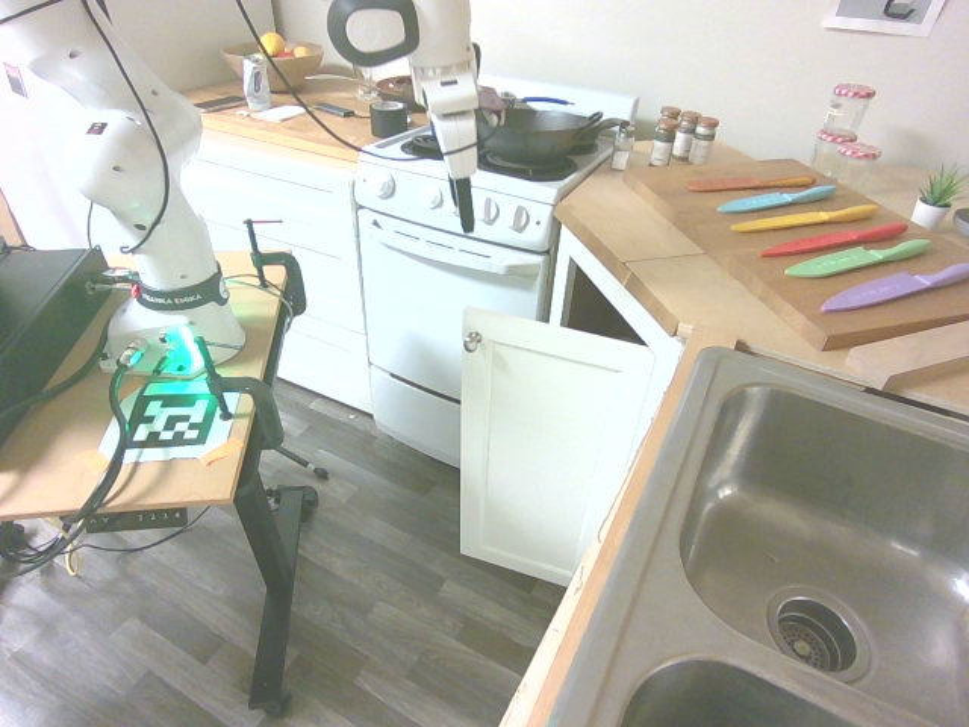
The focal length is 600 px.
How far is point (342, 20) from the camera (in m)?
0.701
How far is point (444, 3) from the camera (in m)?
0.711
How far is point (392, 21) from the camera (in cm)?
70.3
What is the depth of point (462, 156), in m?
0.767
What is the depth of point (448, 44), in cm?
74.1
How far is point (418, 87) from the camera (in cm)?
77.3
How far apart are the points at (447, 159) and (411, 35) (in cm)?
14.7
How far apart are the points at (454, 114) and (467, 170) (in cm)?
6.9
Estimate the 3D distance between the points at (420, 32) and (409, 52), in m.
0.025
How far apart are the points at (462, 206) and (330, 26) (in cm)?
27.5
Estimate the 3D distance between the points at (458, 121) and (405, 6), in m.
0.139
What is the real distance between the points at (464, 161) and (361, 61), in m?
0.171
